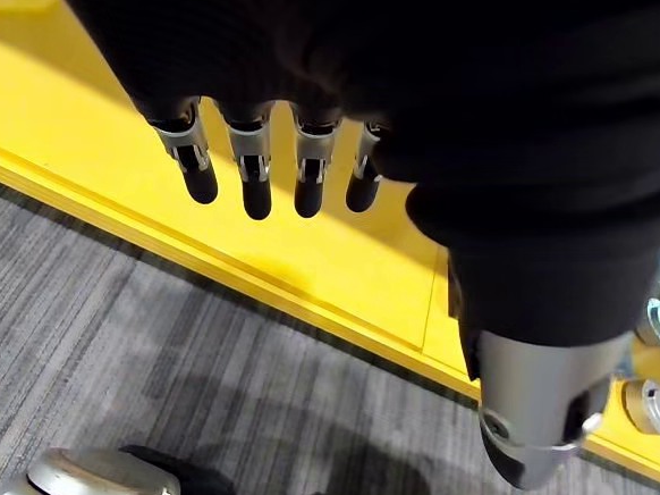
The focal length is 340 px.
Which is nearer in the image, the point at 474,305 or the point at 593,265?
the point at 593,265

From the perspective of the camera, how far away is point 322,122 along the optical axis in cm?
11.8

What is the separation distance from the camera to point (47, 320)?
0.47m

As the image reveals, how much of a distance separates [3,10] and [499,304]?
1.916 feet

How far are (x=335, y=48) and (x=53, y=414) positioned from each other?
22.67 inches

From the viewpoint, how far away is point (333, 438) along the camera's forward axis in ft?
1.82

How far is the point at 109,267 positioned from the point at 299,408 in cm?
37.0

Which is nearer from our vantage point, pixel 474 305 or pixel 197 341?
pixel 474 305

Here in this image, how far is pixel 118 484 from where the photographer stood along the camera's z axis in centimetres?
23.7

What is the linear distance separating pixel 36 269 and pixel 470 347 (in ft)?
1.96

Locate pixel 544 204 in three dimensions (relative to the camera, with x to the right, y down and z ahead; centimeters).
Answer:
(3.6, -0.7, 5.8)

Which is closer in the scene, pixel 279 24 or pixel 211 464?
pixel 279 24

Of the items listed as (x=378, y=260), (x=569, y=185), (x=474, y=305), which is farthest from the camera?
(x=378, y=260)

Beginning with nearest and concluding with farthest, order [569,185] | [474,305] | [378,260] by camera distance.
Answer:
[569,185] → [474,305] → [378,260]

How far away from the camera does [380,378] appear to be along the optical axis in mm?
623

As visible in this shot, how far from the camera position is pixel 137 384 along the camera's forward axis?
18.85 inches

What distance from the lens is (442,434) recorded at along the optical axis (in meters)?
0.63

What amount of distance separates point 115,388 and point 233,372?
15.9 centimetres

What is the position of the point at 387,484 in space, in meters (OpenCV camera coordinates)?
(0.094, 0.391, 0.558)

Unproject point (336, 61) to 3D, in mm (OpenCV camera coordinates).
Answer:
(1, -33, 63)

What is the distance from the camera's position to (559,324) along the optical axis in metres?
0.07

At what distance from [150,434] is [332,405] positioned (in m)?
0.28

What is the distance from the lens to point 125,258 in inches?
20.97
